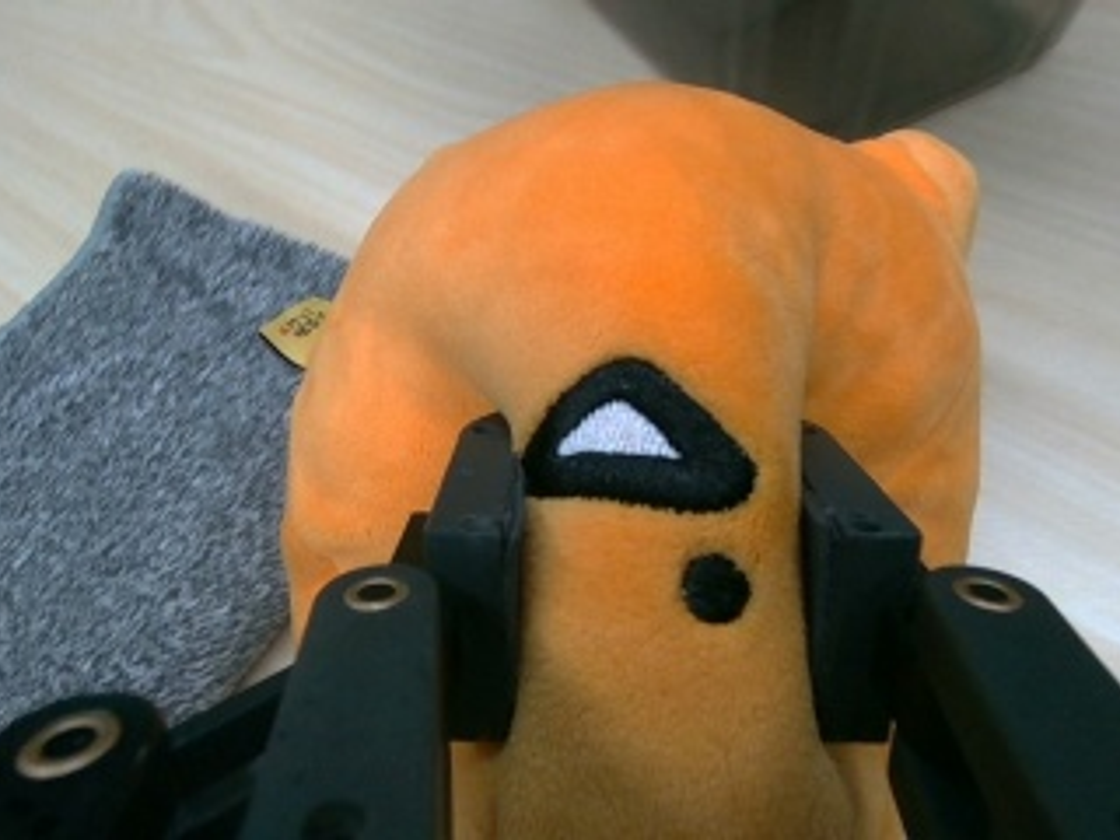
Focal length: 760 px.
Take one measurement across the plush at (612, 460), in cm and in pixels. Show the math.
Actual size ≈ 10.9 cm
Edges: (288, 460), (978, 460)
Size in pixels = 978 - 288 = 690 px
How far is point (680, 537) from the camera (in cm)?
7.4
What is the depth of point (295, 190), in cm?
27.0
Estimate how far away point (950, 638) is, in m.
0.063
